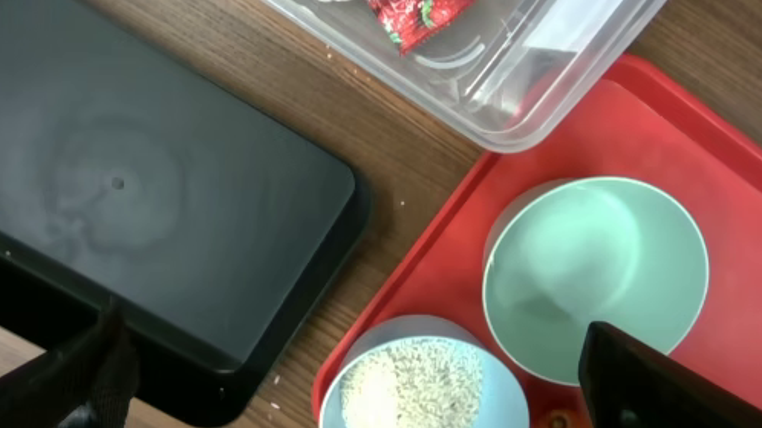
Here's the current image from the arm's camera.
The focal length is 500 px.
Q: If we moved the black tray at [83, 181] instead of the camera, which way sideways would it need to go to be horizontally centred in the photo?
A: right
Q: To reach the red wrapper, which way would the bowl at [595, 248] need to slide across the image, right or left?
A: left
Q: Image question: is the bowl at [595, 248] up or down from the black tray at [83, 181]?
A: down
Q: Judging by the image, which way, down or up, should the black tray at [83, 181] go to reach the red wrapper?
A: up
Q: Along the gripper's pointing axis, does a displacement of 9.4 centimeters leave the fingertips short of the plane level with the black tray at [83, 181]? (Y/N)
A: Y
